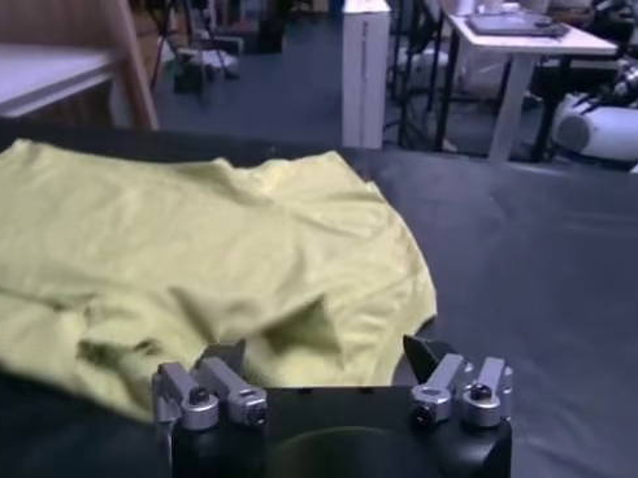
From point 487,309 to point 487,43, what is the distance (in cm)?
108.2

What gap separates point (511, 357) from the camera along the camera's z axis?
29.7 cm

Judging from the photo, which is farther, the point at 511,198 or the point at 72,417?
the point at 511,198

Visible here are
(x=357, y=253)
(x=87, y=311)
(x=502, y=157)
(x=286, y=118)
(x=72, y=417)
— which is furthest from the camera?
(x=286, y=118)

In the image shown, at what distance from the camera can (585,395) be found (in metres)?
0.27

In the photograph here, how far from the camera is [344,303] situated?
13.07 inches

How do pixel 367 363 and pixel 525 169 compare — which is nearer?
pixel 367 363

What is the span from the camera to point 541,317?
0.33m

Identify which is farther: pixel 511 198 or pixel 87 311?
pixel 511 198

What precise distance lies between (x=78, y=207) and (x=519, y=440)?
45.5 centimetres

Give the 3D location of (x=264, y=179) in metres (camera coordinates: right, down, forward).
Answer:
(-0.064, -0.068, 0.497)

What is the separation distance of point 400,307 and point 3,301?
0.32 metres

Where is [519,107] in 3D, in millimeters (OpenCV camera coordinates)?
(624, -411, 1357)

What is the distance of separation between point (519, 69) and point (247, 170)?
43.82 inches

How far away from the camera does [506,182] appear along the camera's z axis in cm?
51.0

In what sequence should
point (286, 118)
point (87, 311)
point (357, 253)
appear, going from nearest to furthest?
point (87, 311) → point (357, 253) → point (286, 118)

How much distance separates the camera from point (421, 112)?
3.15m

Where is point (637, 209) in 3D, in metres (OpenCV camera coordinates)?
(0.337, -0.031, 0.461)

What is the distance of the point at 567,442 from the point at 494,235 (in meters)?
0.21

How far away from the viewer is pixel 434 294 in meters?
0.34

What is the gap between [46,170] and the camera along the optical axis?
1.722 ft

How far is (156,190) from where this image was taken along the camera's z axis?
19.10 inches

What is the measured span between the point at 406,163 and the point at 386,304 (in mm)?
275
